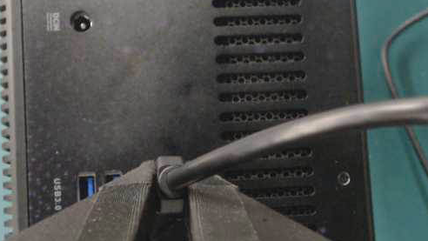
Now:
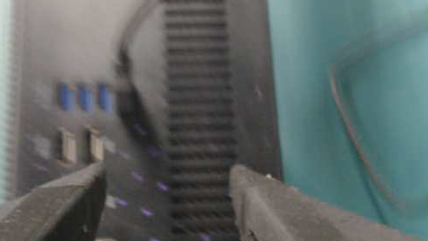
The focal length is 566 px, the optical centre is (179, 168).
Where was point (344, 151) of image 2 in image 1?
[393, 143]
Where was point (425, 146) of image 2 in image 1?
out of view
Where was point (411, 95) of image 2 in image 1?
out of view
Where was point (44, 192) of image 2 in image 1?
on the gripper
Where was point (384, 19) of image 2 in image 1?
out of view
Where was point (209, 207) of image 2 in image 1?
out of view
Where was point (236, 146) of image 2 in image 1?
out of view
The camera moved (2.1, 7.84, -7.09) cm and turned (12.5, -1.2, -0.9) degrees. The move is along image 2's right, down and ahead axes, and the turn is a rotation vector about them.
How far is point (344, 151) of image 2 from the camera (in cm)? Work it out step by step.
In image 1: (393, 143)
Lens distortion: small
Corrected for the turn = (393, 143) rotated by (-12.5, 1.2, 0.9) degrees = (409, 271)
Parallax in y = 271 − 151 = 120 px
Pixels from centre = 271 − 168 = 103 px
Depth = (focal length × move down − pixels from centre × move ahead) / parallax = (566 × 7.84 − 103 × (-7.09)) / 120 = (4437.44 − (-730.27)) / 120 = 5167.71 / 120 = 43.1 cm
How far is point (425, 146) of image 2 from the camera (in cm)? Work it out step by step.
In image 1: out of view, so can't triangulate
Depth by eye ≈ 43.3 cm
